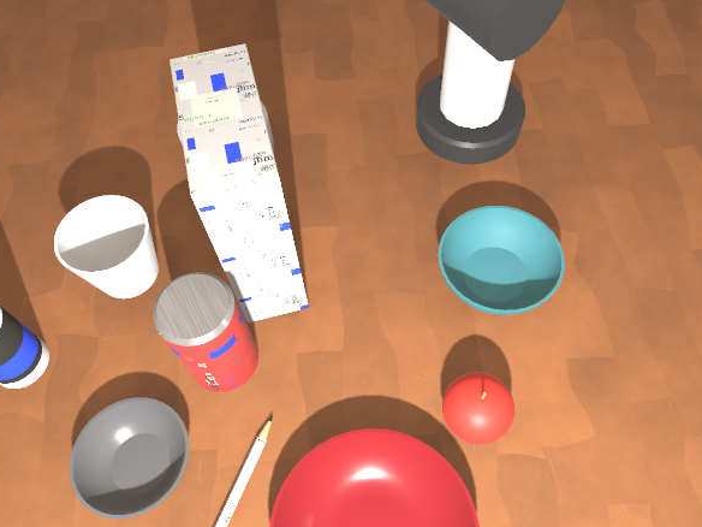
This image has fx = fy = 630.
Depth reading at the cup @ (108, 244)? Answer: 65.9 centimetres.
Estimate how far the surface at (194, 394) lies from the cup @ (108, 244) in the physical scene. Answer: 19.1 centimetres.
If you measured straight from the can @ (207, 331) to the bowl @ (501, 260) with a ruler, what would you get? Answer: 31.5 centimetres.
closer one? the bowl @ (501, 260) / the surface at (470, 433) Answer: The surface at (470, 433).
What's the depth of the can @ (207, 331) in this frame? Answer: 48.9 centimetres.
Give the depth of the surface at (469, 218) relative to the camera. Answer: 63.8 centimetres.
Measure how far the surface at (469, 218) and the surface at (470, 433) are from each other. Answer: 22.2 centimetres.
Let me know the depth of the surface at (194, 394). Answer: 59.1 centimetres.
